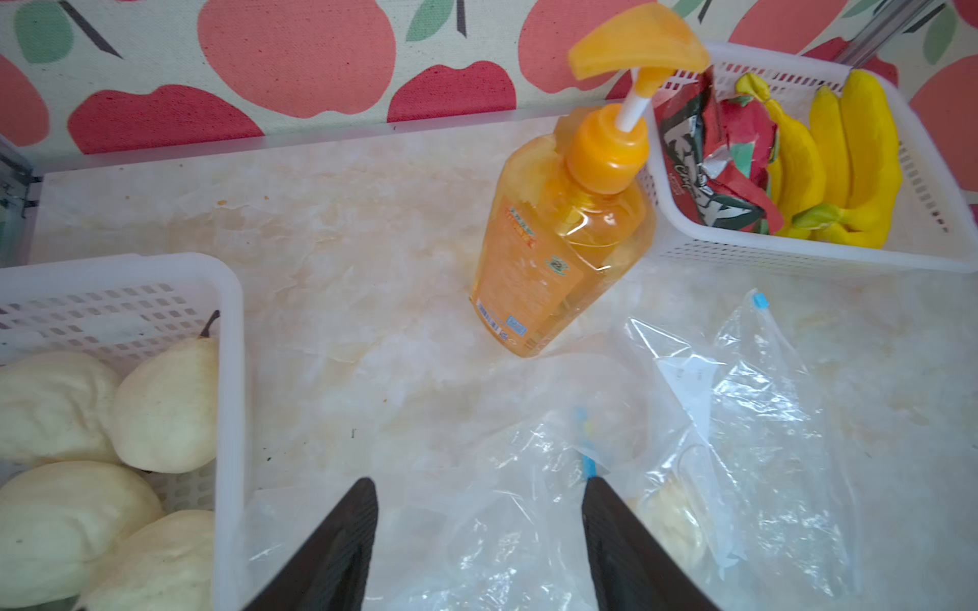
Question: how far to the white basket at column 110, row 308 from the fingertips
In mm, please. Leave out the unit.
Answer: 301

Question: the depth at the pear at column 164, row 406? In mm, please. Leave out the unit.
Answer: 220

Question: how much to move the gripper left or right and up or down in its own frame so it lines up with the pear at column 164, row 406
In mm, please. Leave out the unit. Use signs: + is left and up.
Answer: [+205, -69]

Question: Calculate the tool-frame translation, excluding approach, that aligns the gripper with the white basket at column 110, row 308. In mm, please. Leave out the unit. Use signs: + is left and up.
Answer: [+261, -26]

